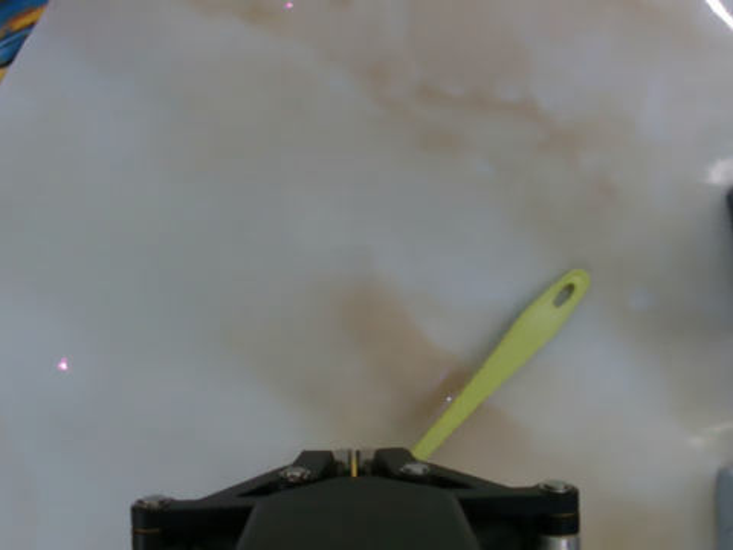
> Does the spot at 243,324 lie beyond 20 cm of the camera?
yes
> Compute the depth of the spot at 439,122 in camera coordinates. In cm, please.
about 31.6 cm
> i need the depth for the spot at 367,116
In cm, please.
about 31.2 cm
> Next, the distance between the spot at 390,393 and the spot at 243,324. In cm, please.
about 7.7 cm
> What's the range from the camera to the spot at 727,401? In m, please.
about 0.349 m
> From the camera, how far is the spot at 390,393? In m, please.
about 0.331 m
